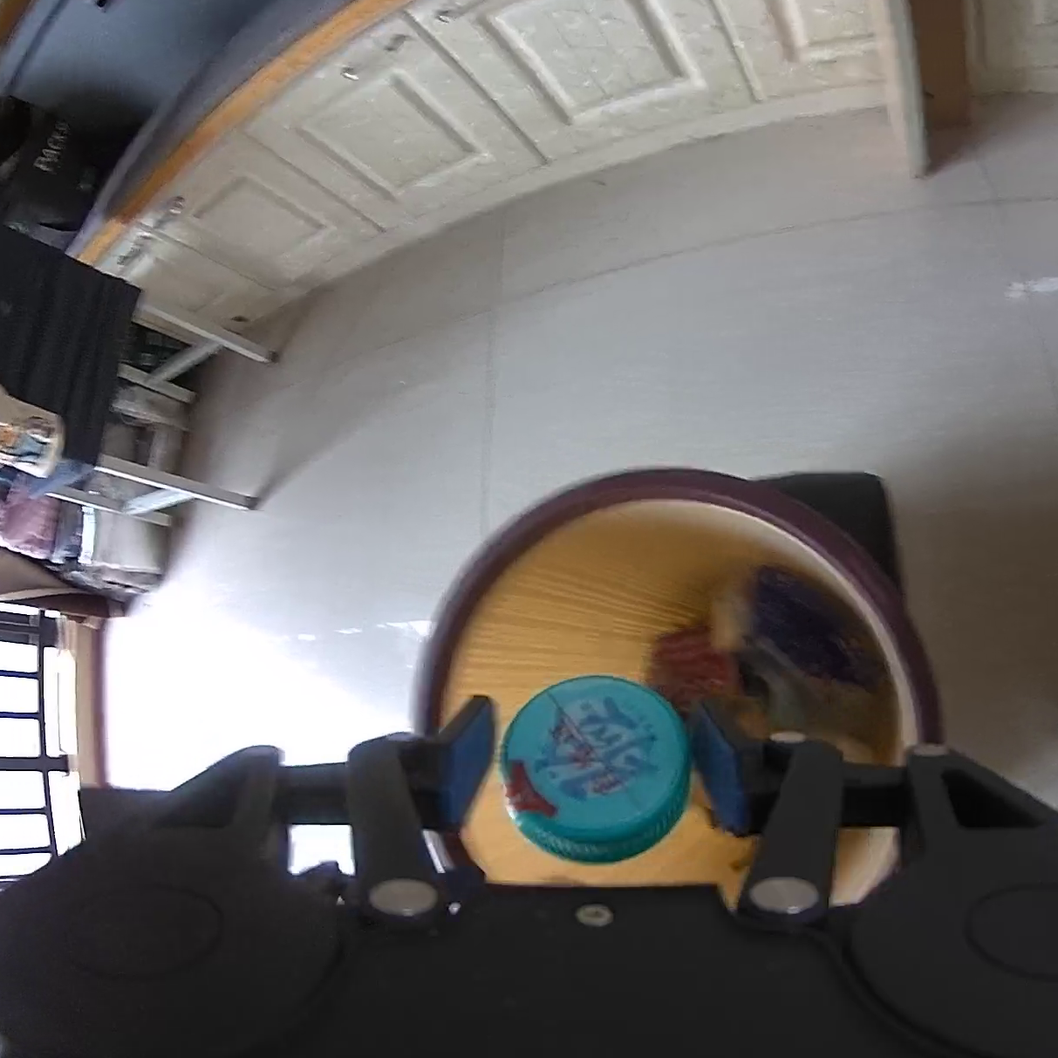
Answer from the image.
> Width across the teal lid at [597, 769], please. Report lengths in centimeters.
4 centimeters
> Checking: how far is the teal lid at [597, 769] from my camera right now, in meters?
0.13 meters
